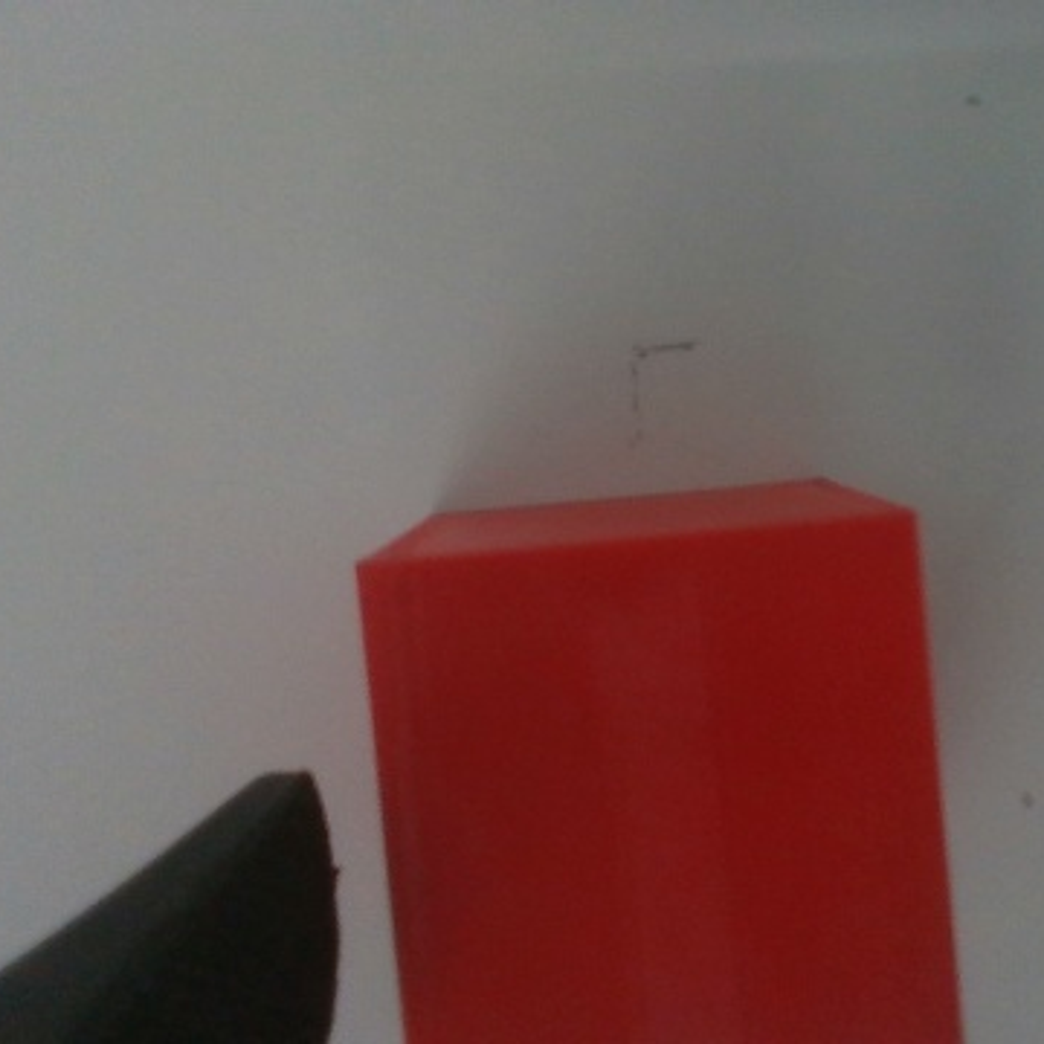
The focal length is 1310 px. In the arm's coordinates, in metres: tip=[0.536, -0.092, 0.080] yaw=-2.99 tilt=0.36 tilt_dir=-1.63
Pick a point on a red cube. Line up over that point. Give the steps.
Red cube: at (651, 761)
Going straight down, the gripper lands at: (757, 844)
Error right in the image ≈ -0.010 m
Error up in the image ≈ 0.009 m
Image right, in the arm's axes = (cos(yaw), sin(yaw)) = (cos(-2.99), sin(-2.99)) = (-0.989, -0.151)
Image up, in the arm's axes = (-sin(yaw), cos(yaw)) = (0.151, -0.989)
Move = error right × image right + error up × image up = -0.010 × (-0.989, -0.151) + 0.009 × (0.151, -0.989) = (0.011, -0.007) m
New position = tip + move = (0.536, -0.092) + (0.011, -0.007) = (0.547, -0.099) m
Distance to move = √(0.011² + (-0.007)²) = 0.013 m
Already lined up (within 0.02 m)? 0.013 < 0.02, so yes
